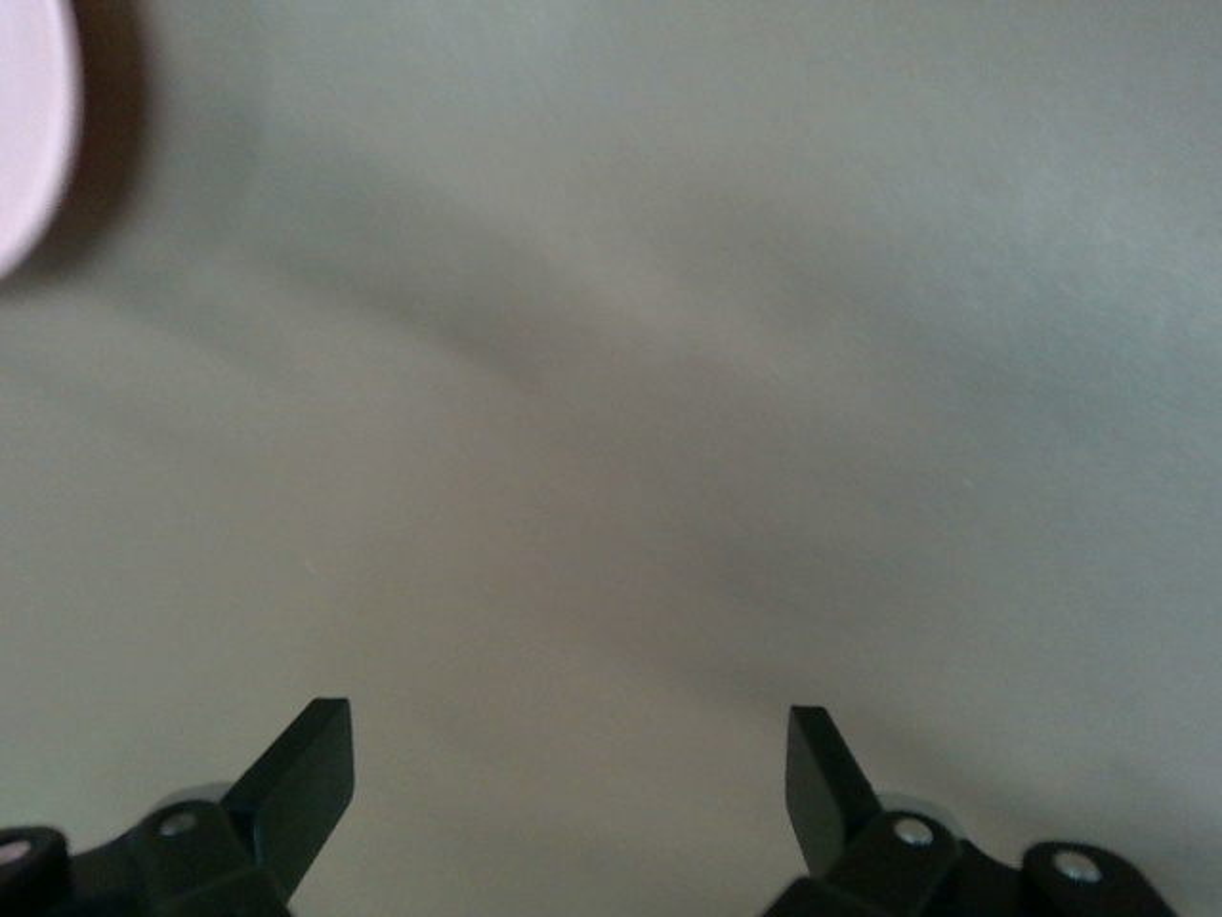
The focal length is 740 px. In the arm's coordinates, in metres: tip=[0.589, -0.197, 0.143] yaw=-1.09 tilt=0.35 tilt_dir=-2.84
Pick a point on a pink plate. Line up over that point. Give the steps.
Pink plate: at (41, 56)
Where the gripper would land: (613, 466)
Error right in the image ≈ -0.174 m
Error up in the image ≈ 0.147 m
Image right, in the arm's axes = (cos(yaw), sin(yaw)) = (cos(-1.09), sin(-1.09)) = (0.462, -0.887)
Image up, in the arm's axes = (-sin(yaw), cos(yaw)) = (0.887, 0.462)
Move = error right × image right + error up × image up = -0.174 × (0.462, -0.887) + 0.147 × (0.887, 0.462) = (0.050, 0.222) m
Target = tip + move = (0.589, -0.197) + (0.050, 0.222) = (0.639, 0.025) m
Length of the move = √(0.050² + 0.222²) = 0.228 m
Lined up before the move (within 0.02 m)? 0.228 ≥ 0.02, so no
